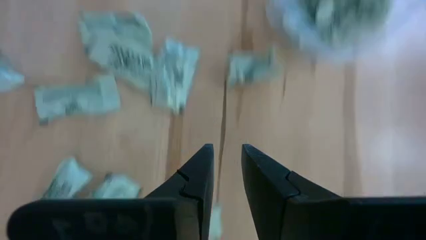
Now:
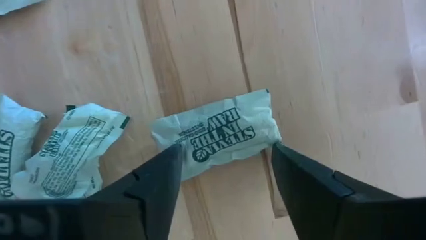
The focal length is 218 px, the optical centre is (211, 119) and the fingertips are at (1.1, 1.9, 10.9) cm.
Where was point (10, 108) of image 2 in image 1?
[74, 168]
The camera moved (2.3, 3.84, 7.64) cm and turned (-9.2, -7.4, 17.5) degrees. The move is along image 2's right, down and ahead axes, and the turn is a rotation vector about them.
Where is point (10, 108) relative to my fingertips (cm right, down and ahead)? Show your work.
Match in image 1: (74, 168)
Lens distortion: small
With the camera's turn undone = (74, 168) rotated by (9.2, 7.4, -17.5) degrees = (128, 162)
Parallax in x = 128 − 10 = 118 px
Pixels from centre = 128 − 211 = -83 px
Depth = (focal length × move right − pixels from centre × move ahead) ÷ parallax = (218 × 2.3 − (-83) × 7.64) ÷ 118 = (501.4 − (-634.12)) ÷ 118 = 1135.52 ÷ 118 = 9.6 cm
Right of the camera = (x − centre x) × depth ÷ focal length = (10 − 211) × 9.6 ÷ 218 = -8.9 cm
Down from the camera = (y − centre y) × depth ÷ focal length = (108 − 119) × 9.6 ÷ 218 = -0.5 cm
From the fingertips = (right, down, depth) − fingertips = (-8.9, -0.5, 9.6) − (1.1, 1.9, 10.9) = (-10.0, -2.4, -1.3) cm
Is that point where the fingertips would close? no
